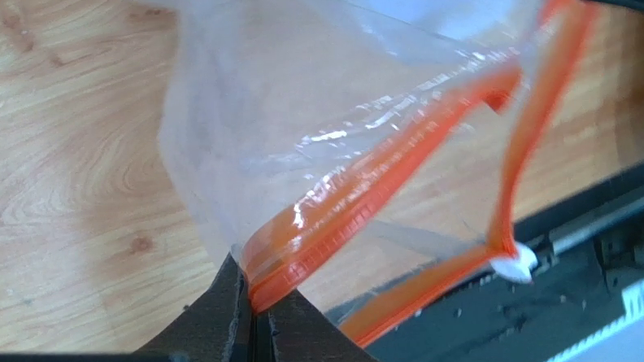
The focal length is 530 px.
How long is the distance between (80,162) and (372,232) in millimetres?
242

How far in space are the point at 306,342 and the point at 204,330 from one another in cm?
1.7

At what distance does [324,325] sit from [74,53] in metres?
0.321

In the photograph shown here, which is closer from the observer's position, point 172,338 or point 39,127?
point 172,338

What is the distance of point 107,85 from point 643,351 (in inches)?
24.52

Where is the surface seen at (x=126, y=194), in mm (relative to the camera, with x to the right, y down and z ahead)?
(-142, 9, 368)

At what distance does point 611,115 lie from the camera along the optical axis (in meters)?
0.551

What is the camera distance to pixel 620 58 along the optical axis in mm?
543

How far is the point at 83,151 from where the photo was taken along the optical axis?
0.352 metres

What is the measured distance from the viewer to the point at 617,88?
1.799 feet

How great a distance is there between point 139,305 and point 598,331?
47.4 centimetres

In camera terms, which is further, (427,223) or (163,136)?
(427,223)

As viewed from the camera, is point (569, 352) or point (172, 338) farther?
point (569, 352)

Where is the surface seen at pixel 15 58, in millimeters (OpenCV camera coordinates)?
(-202, -81, 326)

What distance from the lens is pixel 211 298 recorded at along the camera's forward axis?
100 millimetres

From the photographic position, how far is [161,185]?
0.378 meters

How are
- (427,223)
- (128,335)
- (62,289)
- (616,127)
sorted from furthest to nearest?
(616,127), (427,223), (128,335), (62,289)

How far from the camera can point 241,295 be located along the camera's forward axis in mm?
103

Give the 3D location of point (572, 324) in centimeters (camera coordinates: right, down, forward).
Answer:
(25.3, 14.7, 56.8)

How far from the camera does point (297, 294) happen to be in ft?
0.348

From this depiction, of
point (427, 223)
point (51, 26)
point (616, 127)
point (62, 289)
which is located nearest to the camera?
point (51, 26)

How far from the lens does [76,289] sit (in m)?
0.363

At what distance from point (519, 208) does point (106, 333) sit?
385mm
